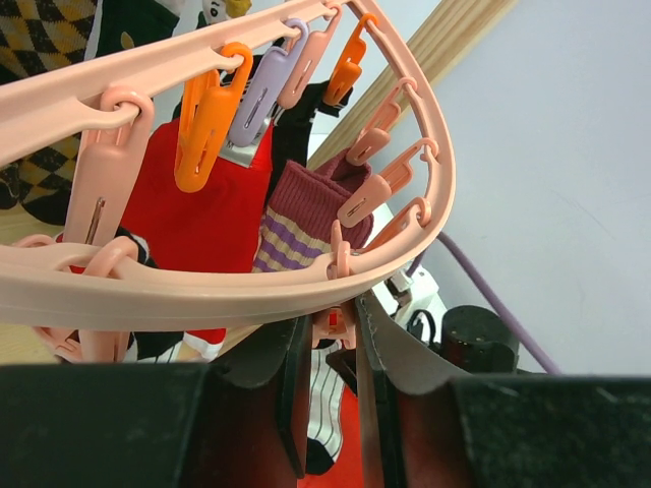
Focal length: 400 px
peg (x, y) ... (333, 327)
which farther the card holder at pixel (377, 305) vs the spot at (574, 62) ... No card holder in view.
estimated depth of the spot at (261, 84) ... 18 cm.
